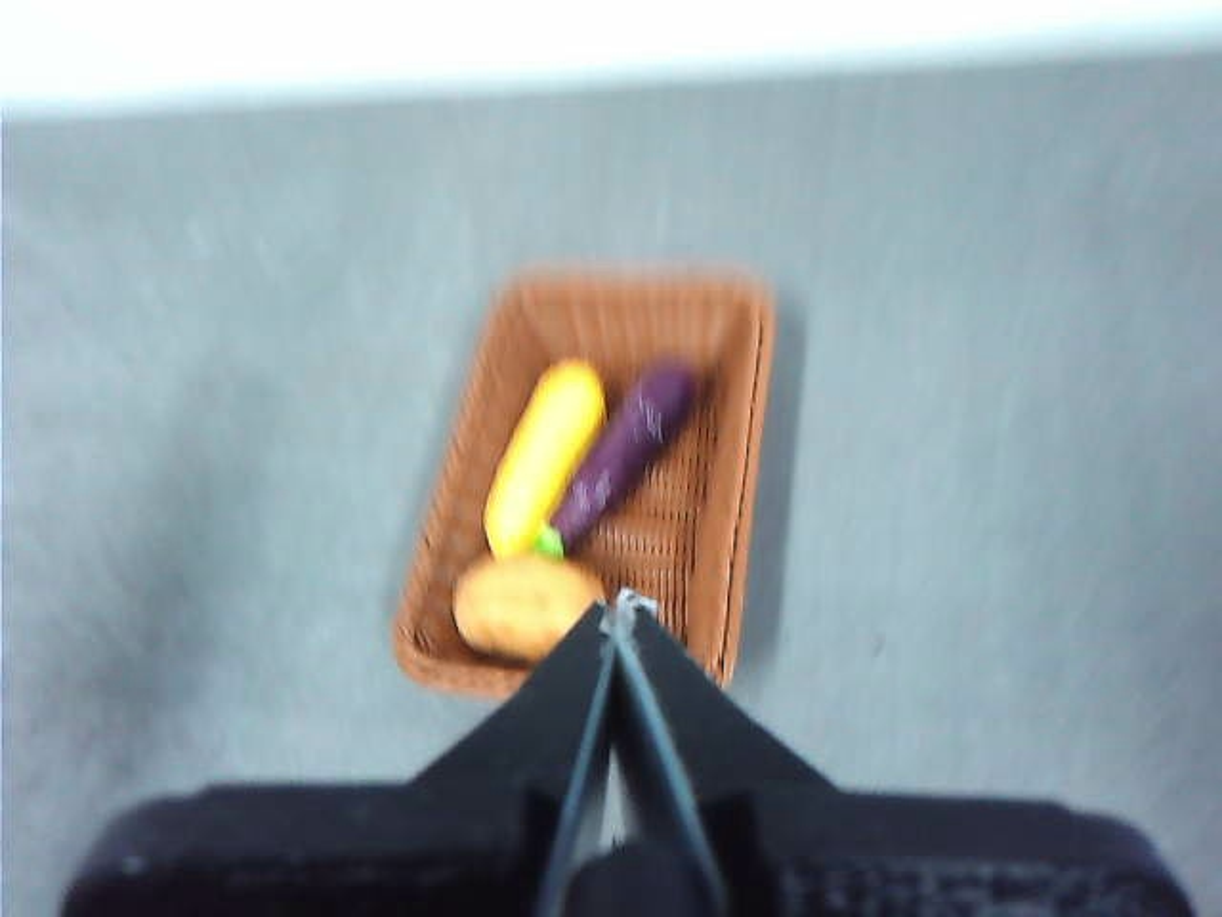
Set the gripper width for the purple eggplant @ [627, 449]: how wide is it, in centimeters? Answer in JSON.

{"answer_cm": 3.5}

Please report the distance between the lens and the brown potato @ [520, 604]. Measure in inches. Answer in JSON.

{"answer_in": 18.6}

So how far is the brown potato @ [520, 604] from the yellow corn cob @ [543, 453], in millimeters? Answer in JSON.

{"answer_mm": 106}

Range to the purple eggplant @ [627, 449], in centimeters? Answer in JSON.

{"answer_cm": 53.4}

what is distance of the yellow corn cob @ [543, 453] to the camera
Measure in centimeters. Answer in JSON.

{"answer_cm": 53.9}

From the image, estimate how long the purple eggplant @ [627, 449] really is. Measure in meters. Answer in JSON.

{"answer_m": 0.142}

